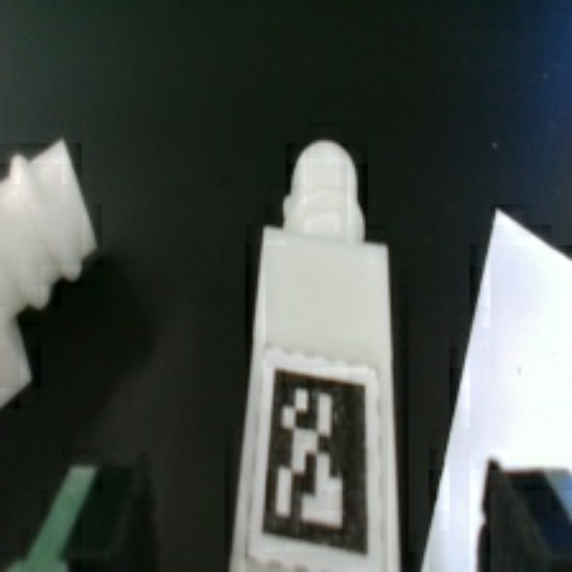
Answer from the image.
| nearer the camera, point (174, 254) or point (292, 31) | Point (174, 254) |
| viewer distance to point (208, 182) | 15cm |
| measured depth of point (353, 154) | 16cm |
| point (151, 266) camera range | 13cm |
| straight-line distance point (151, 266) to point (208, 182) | 3cm |
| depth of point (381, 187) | 15cm |
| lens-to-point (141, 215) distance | 14cm |
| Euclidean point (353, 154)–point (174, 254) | 7cm |
